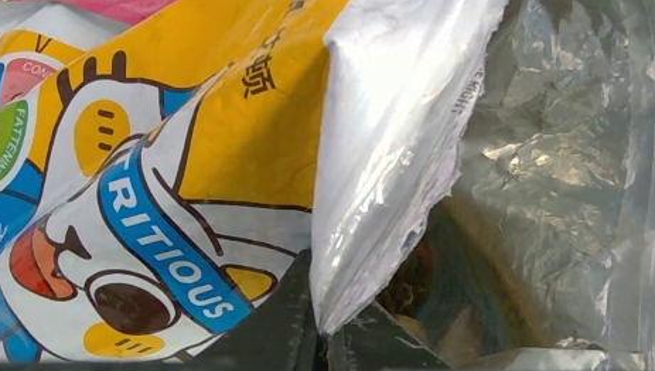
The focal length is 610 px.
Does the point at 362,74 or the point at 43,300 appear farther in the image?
the point at 43,300

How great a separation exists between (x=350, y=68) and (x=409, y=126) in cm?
1.5

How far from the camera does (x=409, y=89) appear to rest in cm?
11.0

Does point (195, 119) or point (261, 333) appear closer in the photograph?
point (261, 333)

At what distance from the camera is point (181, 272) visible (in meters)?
0.16

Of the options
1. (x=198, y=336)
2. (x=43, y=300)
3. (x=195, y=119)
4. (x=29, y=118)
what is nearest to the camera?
(x=195, y=119)

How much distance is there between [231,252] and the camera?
0.495 feet

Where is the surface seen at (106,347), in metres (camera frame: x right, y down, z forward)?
(-0.068, 0.050, 0.187)

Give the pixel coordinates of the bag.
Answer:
[156,123]

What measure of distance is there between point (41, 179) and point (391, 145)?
0.490 feet

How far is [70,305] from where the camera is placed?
0.18m

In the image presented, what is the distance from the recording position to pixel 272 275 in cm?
15.0

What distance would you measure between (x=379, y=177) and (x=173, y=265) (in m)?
0.07

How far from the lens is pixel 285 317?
0.320 feet

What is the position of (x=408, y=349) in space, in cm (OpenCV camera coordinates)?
(1.1, 2.3, 8.6)

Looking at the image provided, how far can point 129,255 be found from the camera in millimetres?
163

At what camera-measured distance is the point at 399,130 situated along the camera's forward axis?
0.11 m
